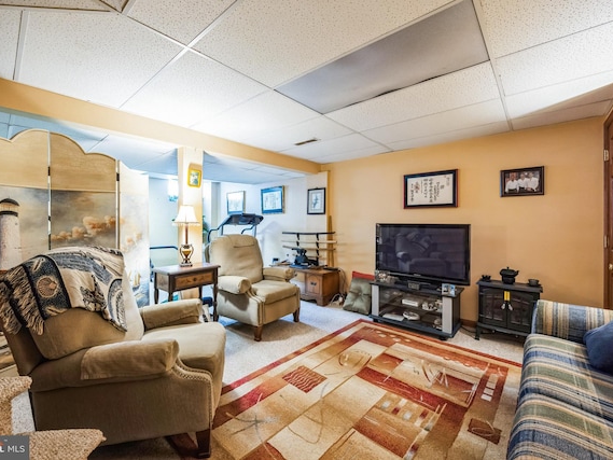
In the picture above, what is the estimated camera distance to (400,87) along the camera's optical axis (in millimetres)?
2063

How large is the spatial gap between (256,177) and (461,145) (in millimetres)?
3212

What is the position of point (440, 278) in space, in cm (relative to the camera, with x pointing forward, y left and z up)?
(308, -150, -55)

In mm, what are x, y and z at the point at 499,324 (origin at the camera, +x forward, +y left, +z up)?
(2774, -1942, -958)

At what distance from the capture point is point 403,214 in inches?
147

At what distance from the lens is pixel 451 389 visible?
1.99 m

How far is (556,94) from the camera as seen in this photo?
2145 millimetres

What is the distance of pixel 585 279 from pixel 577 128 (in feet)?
4.79

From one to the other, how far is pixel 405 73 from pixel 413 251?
2.02m

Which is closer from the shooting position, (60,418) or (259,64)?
(60,418)

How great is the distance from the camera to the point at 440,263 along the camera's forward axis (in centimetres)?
308

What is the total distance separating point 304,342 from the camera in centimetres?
271

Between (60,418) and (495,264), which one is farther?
(495,264)

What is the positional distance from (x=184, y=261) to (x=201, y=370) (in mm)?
1671

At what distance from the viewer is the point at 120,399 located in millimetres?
1247

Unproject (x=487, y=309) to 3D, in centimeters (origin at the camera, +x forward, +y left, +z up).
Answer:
(285, -187, -83)

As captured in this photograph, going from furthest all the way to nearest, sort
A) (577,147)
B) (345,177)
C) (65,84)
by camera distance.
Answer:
(345,177), (577,147), (65,84)

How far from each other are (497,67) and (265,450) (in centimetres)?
268

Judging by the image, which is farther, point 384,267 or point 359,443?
point 384,267

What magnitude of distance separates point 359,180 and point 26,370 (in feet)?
12.8

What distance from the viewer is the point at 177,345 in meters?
1.30

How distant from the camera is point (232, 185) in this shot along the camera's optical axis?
627 centimetres

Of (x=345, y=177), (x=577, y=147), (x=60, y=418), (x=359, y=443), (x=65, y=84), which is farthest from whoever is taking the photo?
(x=345, y=177)
